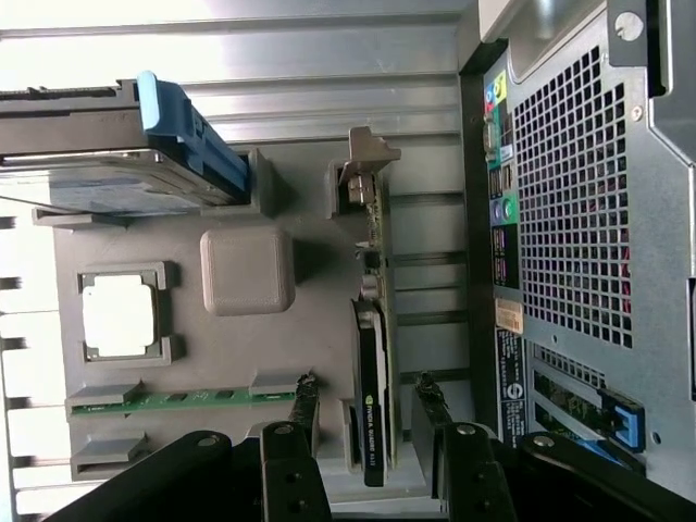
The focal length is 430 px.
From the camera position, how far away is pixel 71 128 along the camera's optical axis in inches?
4.96

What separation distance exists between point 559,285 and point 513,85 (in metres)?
0.110

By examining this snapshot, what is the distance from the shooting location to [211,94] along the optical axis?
11.01 inches

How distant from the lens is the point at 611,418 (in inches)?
6.17

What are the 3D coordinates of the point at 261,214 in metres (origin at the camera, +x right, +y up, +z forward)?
(-0.049, 0.029, 0.247)

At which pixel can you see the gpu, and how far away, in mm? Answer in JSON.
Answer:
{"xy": [371, 359], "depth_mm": 205}

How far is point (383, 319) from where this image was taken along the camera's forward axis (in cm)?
20.6

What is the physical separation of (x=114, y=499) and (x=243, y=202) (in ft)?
0.603

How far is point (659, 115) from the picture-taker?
0.133 metres

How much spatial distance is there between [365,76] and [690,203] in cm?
21.2

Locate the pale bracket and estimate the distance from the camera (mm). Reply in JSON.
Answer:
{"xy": [365, 164], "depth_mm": 170}

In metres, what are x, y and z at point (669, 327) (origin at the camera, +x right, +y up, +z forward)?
(0.099, -0.019, 0.129)

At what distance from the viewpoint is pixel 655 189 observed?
132 millimetres

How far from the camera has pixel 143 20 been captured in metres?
0.277

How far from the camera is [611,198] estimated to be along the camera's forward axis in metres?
0.156

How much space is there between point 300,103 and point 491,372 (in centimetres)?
21.5

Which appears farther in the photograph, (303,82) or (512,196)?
(303,82)

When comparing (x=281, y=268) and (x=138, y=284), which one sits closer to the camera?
(x=281, y=268)

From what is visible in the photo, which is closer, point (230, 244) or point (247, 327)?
point (230, 244)
